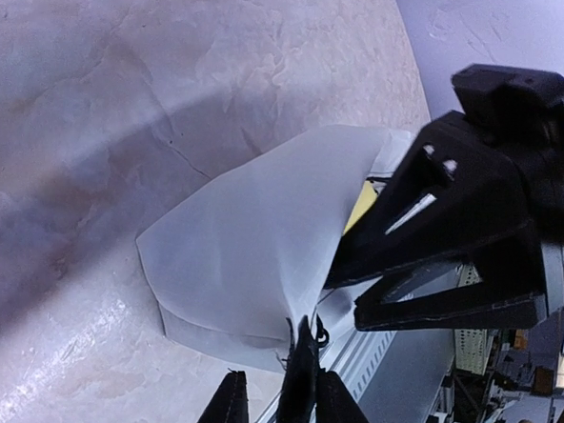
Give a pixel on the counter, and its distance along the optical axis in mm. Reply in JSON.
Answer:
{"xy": [114, 103], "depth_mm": 149}

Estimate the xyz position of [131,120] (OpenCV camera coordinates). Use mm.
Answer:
(-77, -47, 157)

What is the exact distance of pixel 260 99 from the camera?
22.7 centimetres

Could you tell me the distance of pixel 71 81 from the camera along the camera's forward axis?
0.428ft

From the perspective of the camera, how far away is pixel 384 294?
0.134 metres

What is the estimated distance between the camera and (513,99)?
8.2cm

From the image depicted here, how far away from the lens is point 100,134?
0.473 feet

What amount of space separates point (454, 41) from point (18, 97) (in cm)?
64.3

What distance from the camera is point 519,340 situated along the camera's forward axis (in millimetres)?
3006

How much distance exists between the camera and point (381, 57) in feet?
1.286

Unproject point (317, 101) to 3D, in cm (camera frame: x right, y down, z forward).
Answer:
(3.1, -9.5, 28.0)

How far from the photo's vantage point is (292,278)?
3.88 inches

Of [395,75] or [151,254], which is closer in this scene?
[151,254]

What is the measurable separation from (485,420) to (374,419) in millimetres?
3247

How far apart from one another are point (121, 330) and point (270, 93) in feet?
0.600

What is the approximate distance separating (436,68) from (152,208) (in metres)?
0.595

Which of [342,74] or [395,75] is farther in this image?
[395,75]

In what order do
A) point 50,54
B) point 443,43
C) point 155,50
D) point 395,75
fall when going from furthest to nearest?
point 443,43 → point 395,75 → point 155,50 → point 50,54

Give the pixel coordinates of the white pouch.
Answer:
(248, 248)
